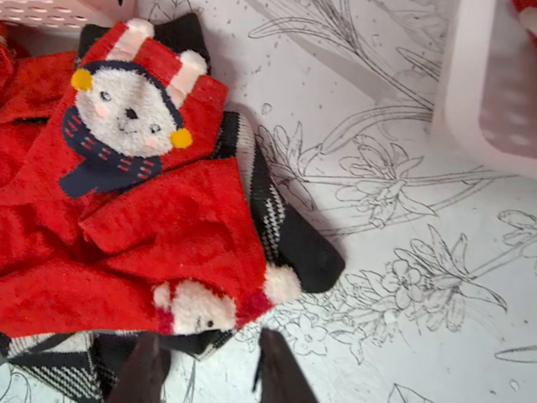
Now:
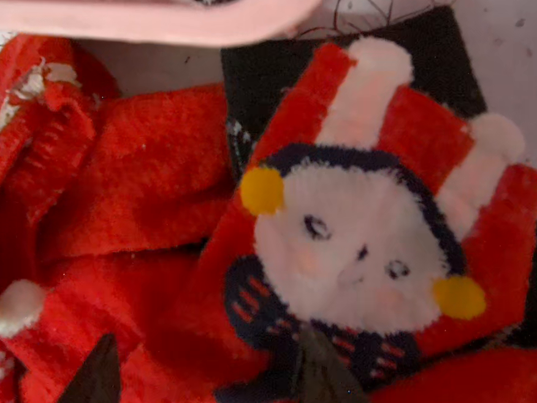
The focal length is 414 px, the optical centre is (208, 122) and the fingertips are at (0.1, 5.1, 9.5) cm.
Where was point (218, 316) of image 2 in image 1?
[59, 138]
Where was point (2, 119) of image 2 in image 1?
out of view
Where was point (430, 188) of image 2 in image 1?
[163, 84]
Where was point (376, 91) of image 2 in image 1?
[135, 39]
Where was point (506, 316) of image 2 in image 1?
[204, 149]
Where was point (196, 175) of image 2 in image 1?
[60, 86]
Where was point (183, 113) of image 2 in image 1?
[58, 61]
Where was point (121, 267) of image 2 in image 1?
[19, 128]
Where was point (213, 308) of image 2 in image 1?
[57, 134]
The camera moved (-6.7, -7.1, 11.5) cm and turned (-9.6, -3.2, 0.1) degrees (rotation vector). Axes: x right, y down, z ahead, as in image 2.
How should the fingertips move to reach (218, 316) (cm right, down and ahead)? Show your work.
In image 1: (59, 138)
Lens distortion: small
With the camera's turn undone = (59, 138) rotated by (9.6, 3.2, -0.1) degrees = (84, 69)
Shift in y = 69 - 316 = -247 px
Pixels from centre = 69 - 122 = -53 px
Depth = (focal length * move down - pixels from centre * move ahead) / shift = (414 * (-7.1) - (-53) * 11.5) / (-247) = (-2939.4 - (-609.5)) / (-247) = -2329.9 / (-247) = 9.4 cm
Right of the camera ~ 0.2 cm
Down from the camera ~ 4.1 cm
From the fingertips = (right, down, depth) - fingertips = (0.2, 4.1, 9.4) - (0.1, 5.1, 9.5) = (0.1, -1.0, -0.1) cm
If I closed now, would that point be between the fingertips? yes
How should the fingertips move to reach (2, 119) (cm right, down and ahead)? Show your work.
In image 1: out of view, so can't triangulate
Depth ~ 11.1 cm
Right of the camera = (x - centre x) * depth / focal length = (2 - 208) * 11.1 / 414 = -5.5 cm
Down from the camera = (y - centre y) * depth / focal length = (119 - 122) * 11.1 / 414 = -0.1 cm
From the fingertips = (right, down, depth) - fingertips = (-5.5, -0.1, 11.1) - (0.1, 5.1, 9.5) = (-5.6, -5.2, 1.6) cm
If I closed now, would that point be between the fingertips? no
